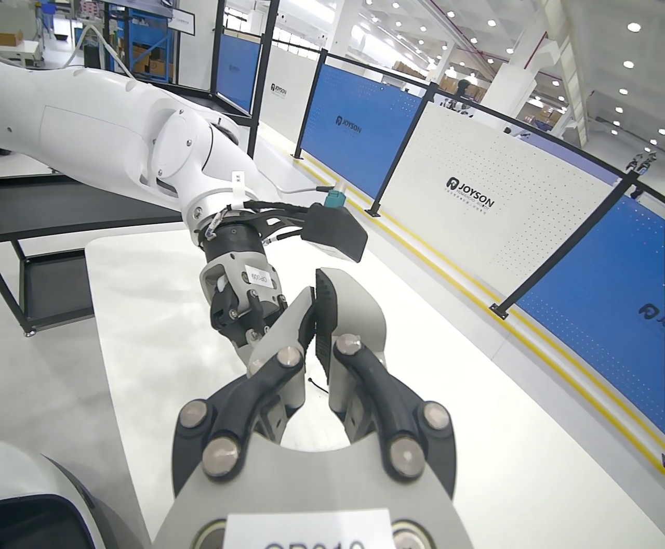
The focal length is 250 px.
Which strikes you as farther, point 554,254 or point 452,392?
point 554,254

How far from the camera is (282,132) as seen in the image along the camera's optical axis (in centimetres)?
287.7

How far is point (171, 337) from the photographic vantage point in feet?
1.08

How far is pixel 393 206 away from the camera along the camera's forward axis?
2.10 meters

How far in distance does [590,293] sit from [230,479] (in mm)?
2187

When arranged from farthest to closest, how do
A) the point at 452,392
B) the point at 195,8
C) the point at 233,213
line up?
1. the point at 195,8
2. the point at 452,392
3. the point at 233,213

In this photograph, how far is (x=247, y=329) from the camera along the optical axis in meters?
0.20

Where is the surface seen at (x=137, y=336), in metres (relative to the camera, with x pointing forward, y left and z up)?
(0.317, 0.239, -0.078)

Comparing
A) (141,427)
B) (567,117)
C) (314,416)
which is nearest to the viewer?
(141,427)

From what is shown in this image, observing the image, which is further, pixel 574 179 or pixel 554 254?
pixel 554 254

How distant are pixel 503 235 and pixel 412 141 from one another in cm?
94.3

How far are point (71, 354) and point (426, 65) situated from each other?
644.5 cm

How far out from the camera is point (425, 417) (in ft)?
0.21

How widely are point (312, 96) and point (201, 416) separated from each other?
9.627 ft

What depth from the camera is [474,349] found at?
0.52m

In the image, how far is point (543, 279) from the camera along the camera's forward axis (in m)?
1.61

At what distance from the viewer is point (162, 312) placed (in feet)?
1.16

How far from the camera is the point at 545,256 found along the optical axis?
4.931ft

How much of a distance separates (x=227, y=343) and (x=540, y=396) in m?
1.85

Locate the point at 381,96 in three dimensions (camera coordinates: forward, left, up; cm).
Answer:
(194.9, -44.7, 142.6)

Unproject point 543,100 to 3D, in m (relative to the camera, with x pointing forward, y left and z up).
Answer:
(4.208, -4.017, 3.216)

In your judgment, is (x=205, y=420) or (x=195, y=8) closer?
(x=205, y=420)

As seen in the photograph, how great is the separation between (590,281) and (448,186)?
1.05 metres
